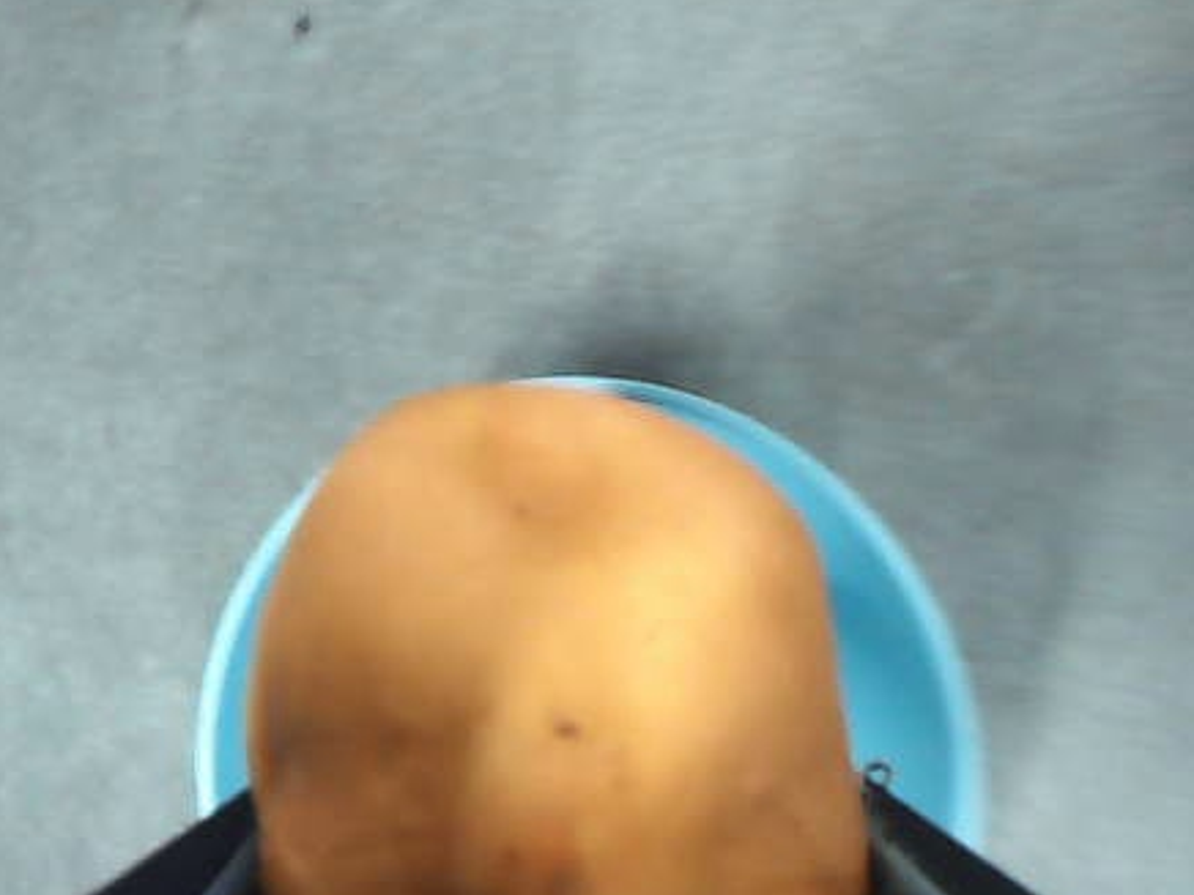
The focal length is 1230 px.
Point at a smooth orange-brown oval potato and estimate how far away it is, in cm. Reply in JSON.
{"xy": [568, 841], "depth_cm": 9.0}
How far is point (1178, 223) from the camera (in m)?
0.231
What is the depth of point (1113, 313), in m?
0.233
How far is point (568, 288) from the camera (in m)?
0.250
